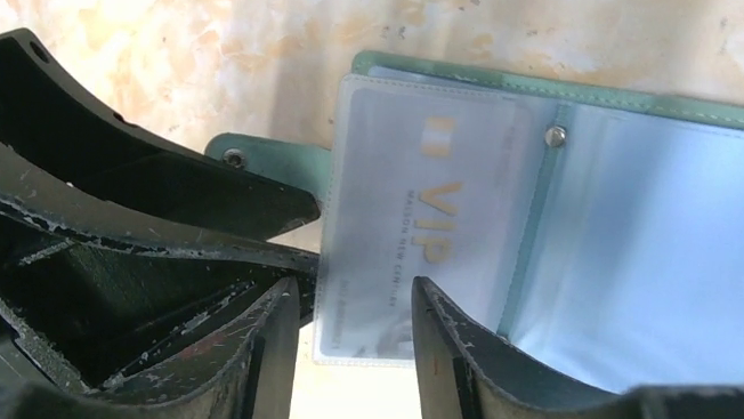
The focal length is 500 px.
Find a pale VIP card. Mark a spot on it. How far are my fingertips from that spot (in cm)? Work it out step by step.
Where the fingertips would meet: pixel (355, 287), depth ≈ 14.9 cm
Pale VIP card: pixel (437, 153), depth ≈ 14.9 cm
Ahead = object depth - fingertip depth = 14.9 - 14.9 = 0.0 cm
Right of the fingertips ≈ 2.5 cm
Down from the fingertips ≈ -4.0 cm
Straight-line distance = √(ahead² + right² + down²) = √(0.0² + 2.5² + (-4.0)²) = 4.7 cm
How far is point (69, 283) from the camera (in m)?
0.122
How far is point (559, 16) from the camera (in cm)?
14.5
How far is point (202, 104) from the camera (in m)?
0.244
